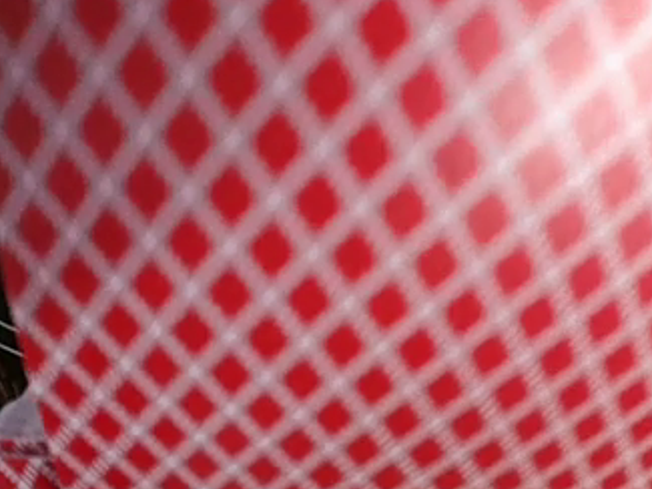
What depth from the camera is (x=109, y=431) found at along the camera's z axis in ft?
0.149

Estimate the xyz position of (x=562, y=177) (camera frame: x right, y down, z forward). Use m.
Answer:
(0.013, -0.004, 0.035)

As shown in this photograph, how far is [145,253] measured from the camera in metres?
0.040

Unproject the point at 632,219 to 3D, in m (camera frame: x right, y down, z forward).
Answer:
(0.018, -0.001, 0.036)

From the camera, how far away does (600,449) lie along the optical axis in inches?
1.71

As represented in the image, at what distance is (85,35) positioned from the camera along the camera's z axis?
0.035 m

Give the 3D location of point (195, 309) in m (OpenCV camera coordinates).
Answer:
(-0.008, 0.004, 0.041)

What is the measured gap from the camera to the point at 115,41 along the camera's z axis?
0.035m

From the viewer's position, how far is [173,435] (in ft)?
0.149

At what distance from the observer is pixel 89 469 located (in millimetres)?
47

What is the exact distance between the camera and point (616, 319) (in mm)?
39

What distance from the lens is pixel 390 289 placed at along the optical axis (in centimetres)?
4.0
